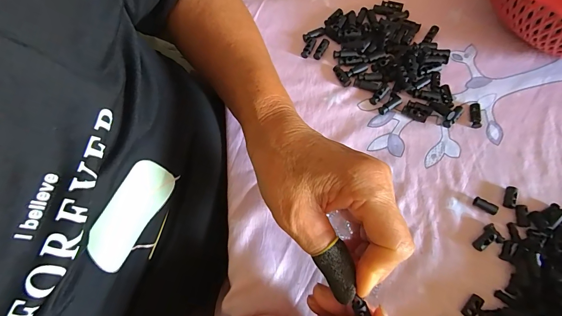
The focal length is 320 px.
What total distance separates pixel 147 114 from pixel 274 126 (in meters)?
0.10

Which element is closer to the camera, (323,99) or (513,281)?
(513,281)

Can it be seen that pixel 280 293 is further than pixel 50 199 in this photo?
Yes

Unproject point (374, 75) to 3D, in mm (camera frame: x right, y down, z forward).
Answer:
(98, -86, 333)

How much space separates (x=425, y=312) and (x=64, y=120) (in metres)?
0.28

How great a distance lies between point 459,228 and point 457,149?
0.08 m

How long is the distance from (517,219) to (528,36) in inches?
7.07

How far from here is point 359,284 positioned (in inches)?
7.43

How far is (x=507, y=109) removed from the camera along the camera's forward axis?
1.034ft

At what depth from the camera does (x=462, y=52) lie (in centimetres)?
34.4

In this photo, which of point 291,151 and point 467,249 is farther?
point 467,249

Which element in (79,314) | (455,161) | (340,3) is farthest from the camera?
(340,3)

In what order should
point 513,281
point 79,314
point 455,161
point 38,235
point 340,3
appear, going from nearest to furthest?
point 38,235
point 79,314
point 513,281
point 455,161
point 340,3

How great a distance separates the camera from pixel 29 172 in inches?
6.65

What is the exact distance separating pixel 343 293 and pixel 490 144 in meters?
0.22

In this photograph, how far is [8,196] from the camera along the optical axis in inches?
6.35

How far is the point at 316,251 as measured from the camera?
0.632ft

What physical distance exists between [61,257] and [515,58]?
0.44 m

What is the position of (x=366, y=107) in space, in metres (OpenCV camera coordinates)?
(0.087, -0.052, 0.326)

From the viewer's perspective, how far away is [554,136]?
30.3 cm

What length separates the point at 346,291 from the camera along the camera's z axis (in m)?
0.19

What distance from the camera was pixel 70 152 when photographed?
0.592 feet

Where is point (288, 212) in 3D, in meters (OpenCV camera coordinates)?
(0.005, 0.033, 0.191)
